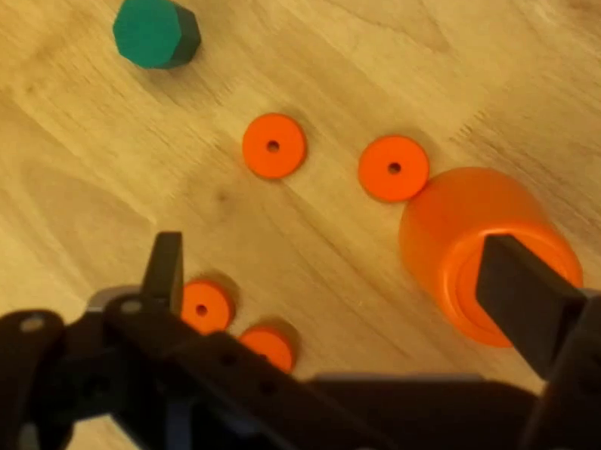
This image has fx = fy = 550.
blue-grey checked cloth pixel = Not in view
pixel of the upturned orange cup = (453, 245)
the green prism_width = 1.9 inches
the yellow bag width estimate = Yellow bag not visible
